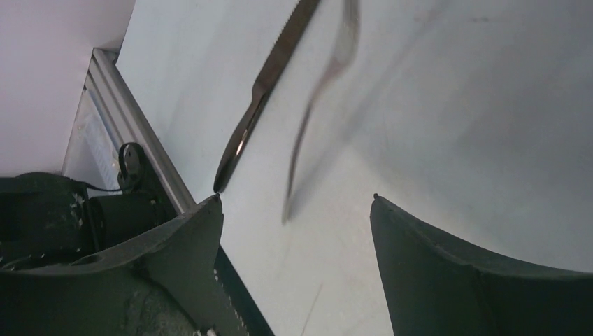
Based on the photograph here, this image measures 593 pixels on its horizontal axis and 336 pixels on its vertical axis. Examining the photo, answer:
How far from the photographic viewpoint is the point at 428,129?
0.17 meters

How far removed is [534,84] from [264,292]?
0.762 ft

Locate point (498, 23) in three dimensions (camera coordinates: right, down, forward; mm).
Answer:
(100, -73, 150)

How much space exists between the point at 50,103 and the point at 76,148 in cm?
8.4

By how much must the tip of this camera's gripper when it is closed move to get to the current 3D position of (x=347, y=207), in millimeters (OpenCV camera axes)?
(35, 10, 56)

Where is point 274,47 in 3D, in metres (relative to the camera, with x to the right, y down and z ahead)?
(-0.020, -0.096, 0.239)

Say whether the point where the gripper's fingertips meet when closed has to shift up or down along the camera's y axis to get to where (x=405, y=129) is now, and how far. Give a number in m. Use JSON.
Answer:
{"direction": "up", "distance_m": 0.040}

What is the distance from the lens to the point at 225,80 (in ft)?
0.92

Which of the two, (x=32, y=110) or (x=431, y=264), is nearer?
(x=431, y=264)

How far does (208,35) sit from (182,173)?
0.480 ft

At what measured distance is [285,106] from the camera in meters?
0.24

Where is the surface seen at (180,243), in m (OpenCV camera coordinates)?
(-0.037, 0.024, 0.095)

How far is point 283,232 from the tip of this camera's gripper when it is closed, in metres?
0.10

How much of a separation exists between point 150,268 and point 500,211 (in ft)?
0.52

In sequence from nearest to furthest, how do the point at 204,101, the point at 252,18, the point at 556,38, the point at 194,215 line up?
the point at 194,215 < the point at 556,38 < the point at 252,18 < the point at 204,101

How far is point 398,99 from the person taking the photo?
0.18 m

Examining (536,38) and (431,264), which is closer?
(431,264)

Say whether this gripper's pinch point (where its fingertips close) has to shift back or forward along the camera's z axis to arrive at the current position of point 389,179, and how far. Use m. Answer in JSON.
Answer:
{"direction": "forward", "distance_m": 0.037}

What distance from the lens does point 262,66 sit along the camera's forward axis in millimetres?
247

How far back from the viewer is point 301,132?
0.750 ft

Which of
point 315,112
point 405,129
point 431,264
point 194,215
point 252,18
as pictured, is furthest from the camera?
point 252,18

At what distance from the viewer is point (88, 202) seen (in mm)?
293

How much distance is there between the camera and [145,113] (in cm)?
37.8

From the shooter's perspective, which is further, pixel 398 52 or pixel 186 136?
pixel 186 136

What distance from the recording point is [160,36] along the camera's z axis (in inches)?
13.84

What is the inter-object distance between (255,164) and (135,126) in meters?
0.23

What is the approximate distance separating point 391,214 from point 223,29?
246 millimetres
